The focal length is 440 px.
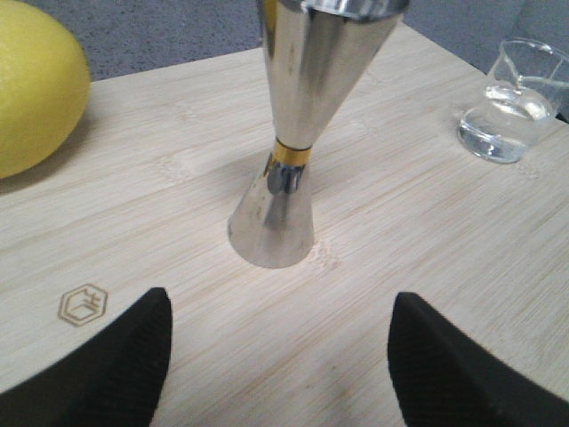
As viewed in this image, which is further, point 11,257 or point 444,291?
point 444,291

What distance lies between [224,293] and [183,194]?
0.059m

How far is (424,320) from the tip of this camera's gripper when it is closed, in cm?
3.7

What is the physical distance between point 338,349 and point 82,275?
0.347ft

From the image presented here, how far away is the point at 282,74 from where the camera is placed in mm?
133

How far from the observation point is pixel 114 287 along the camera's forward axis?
0.175 metres

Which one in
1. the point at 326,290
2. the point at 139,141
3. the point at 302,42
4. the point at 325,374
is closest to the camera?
the point at 302,42

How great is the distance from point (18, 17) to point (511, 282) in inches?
9.76

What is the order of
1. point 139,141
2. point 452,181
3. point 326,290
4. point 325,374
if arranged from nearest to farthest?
point 325,374
point 326,290
point 139,141
point 452,181

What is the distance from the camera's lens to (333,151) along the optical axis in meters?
0.260

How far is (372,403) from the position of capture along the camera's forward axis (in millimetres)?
161

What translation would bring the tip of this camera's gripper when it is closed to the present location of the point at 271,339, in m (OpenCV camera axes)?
(-0.005, 0.023, 0.055)

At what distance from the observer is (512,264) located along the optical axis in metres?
0.220

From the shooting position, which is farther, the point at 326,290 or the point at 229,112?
the point at 229,112

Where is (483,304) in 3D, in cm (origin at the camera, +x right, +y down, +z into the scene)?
(8.9, 4.9, 20.0)

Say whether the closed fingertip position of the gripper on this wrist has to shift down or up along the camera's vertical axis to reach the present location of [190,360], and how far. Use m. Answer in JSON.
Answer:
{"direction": "down", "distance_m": 0.027}

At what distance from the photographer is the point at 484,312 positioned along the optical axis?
197 mm

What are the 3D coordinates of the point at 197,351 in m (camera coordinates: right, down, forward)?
(-0.032, 0.058, 0.163)

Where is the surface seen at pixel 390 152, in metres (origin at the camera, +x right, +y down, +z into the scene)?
(0.065, -0.026, 0.268)

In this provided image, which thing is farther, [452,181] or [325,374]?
[452,181]

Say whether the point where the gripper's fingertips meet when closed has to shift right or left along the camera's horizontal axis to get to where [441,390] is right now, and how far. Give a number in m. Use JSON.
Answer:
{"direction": "right", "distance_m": 0.030}

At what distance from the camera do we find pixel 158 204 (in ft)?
0.684

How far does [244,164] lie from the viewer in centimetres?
23.9

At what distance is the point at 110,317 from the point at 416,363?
11.8 cm

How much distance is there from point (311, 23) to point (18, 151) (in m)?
0.139

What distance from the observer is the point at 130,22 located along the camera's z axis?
359 mm

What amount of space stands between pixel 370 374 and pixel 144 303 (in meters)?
0.103
